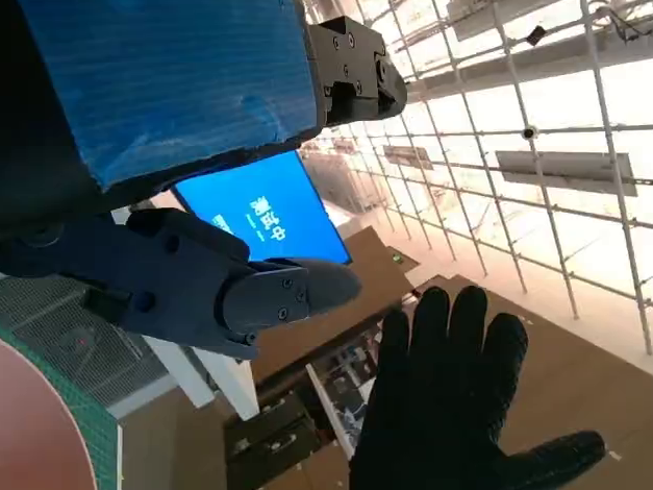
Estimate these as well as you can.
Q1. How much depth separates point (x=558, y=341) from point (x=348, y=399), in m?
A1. 0.44 m.

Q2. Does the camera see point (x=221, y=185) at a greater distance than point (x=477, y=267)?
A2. No.

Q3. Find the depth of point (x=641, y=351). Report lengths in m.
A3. 2.72 m.

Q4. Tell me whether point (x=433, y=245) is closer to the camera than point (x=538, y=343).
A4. No.

